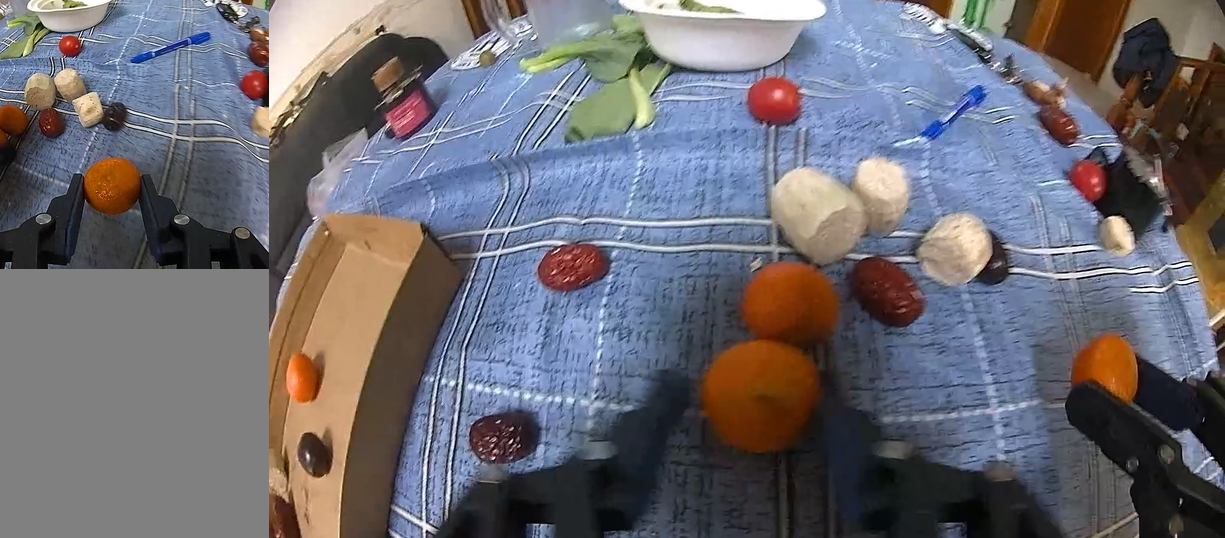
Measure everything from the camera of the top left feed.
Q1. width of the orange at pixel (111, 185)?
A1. 3 centimetres

